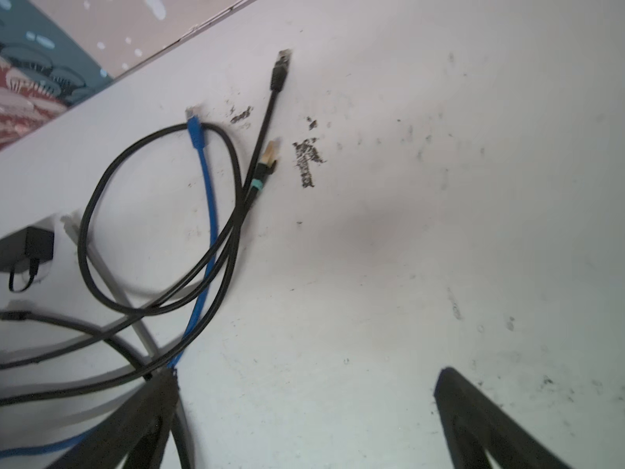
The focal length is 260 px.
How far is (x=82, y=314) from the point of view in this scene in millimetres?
261

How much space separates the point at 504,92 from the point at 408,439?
0.249m

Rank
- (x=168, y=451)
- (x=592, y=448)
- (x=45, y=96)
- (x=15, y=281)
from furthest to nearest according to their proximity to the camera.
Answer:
(x=45, y=96), (x=15, y=281), (x=168, y=451), (x=592, y=448)

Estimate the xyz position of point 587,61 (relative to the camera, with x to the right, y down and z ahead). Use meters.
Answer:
(0.207, -0.122, 0.200)

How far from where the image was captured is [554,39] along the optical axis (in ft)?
0.691

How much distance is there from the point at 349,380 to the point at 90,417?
23.4 cm

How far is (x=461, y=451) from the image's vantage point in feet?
0.272

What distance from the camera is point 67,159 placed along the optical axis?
12.85 inches

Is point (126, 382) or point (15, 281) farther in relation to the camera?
point (15, 281)

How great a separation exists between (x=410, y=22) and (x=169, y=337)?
1.149ft

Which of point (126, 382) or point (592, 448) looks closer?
point (592, 448)

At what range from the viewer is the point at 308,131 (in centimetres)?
24.7

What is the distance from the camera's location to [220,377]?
0.694ft

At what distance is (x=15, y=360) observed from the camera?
26.8cm

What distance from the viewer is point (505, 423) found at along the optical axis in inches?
2.76

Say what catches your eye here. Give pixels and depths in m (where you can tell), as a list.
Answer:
- blue plug (192, 117)
- gold-tipped plug (270, 153): 0.239 m

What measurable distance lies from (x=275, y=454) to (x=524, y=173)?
0.260m

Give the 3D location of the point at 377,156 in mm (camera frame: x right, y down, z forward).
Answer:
(55, -62, 224)
